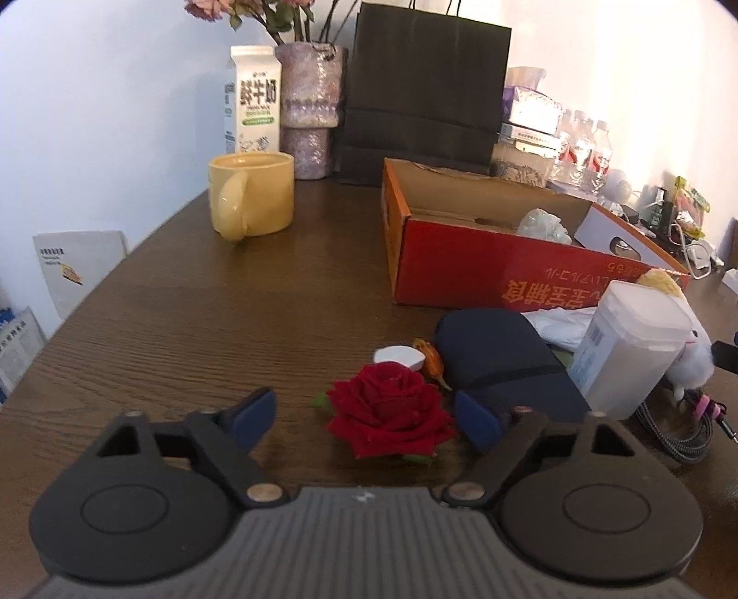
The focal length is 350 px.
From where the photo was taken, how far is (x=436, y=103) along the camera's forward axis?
1.599 feet

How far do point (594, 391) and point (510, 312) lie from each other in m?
0.086

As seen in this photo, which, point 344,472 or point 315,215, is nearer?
point 344,472

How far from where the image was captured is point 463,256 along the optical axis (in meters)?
0.243

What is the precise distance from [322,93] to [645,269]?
1.673 ft

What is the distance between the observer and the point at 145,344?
20.4 cm

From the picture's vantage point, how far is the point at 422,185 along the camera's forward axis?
435 mm

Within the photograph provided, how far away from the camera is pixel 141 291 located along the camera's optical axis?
254 millimetres

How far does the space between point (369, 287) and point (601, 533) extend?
0.850ft

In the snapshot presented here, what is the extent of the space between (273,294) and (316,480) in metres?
0.162

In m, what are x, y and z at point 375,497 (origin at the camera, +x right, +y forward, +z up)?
(0.002, 0.058, -0.036)

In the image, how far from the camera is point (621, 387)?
0.156 meters

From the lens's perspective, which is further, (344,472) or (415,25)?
(415,25)

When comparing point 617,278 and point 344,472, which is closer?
point 344,472

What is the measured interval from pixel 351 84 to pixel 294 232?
0.304 metres

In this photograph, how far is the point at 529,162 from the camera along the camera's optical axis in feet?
1.755

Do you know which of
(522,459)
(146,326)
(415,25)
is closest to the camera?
(522,459)

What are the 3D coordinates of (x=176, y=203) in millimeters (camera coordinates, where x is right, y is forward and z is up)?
(-438, 685, 240)

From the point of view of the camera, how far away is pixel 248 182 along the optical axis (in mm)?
312

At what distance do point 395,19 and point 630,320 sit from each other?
554mm

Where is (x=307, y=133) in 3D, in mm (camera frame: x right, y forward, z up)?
(-98, 522, 292)

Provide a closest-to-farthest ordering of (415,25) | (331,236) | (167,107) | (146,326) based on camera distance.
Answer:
(146,326) < (331,236) < (415,25) < (167,107)

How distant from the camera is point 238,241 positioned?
13.44 inches
